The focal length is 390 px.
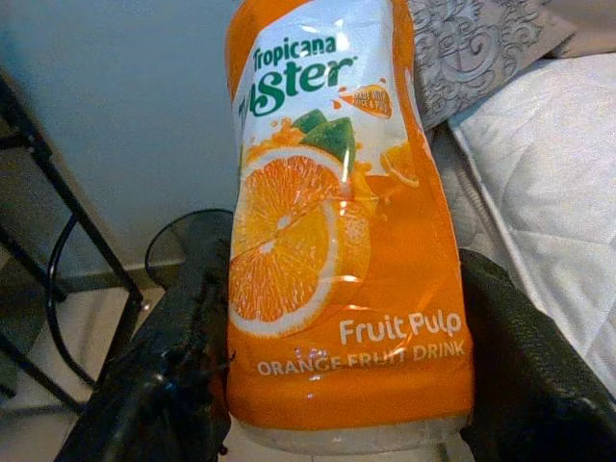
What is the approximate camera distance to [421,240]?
69 mm

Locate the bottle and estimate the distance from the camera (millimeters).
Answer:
[337, 232], 66 millimeters

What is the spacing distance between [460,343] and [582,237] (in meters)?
0.360

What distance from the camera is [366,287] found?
2.50 inches

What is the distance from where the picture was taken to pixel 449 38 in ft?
1.515

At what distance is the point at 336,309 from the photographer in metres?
0.062

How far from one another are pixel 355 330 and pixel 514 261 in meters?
0.392

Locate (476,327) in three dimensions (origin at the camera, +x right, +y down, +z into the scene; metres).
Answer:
(0.029, 0.018, 0.068)

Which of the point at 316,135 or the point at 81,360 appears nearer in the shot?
the point at 316,135

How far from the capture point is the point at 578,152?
0.415 m

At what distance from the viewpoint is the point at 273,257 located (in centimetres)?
6.7

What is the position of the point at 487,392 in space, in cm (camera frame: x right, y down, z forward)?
(2.9, 2.7, 6.4)

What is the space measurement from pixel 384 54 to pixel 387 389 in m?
0.065

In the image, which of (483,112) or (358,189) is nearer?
(358,189)

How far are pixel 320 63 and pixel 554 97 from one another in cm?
52.3

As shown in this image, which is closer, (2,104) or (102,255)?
(2,104)

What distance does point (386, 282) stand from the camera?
0.211 feet

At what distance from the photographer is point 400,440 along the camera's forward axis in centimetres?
6.4
